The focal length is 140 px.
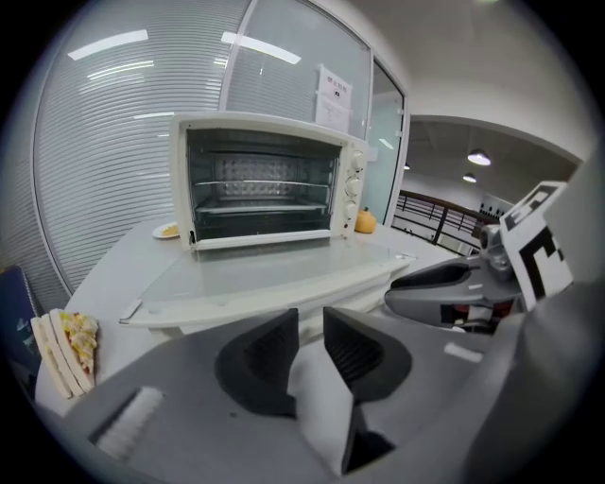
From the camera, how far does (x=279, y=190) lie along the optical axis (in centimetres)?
50.0

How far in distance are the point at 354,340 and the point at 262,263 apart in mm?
216

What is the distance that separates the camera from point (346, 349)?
2.91 inches

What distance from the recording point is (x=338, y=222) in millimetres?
358

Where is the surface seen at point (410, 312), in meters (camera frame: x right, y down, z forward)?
(0.100, 0.068, 0.106)

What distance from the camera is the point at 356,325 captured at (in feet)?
0.227

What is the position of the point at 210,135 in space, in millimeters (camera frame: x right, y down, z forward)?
(-178, -199, 207)

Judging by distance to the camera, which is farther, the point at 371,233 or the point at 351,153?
the point at 371,233

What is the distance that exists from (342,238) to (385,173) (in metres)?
1.670

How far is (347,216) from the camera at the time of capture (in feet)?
1.141

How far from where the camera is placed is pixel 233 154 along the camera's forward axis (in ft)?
1.246

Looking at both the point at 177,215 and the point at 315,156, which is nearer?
the point at 177,215

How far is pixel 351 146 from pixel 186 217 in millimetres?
369

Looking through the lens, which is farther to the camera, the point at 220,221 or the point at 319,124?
the point at 319,124

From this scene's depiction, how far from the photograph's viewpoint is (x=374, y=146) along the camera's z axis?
4.182ft

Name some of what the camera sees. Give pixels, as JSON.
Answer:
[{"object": "oven", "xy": [260, 180]}]

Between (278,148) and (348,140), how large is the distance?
0.184 metres

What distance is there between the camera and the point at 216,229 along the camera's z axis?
1.007 ft
